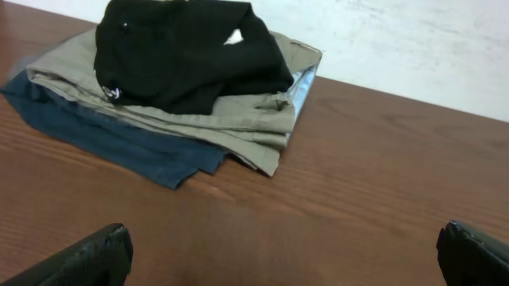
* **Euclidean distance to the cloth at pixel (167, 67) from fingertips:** 27.8 centimetres
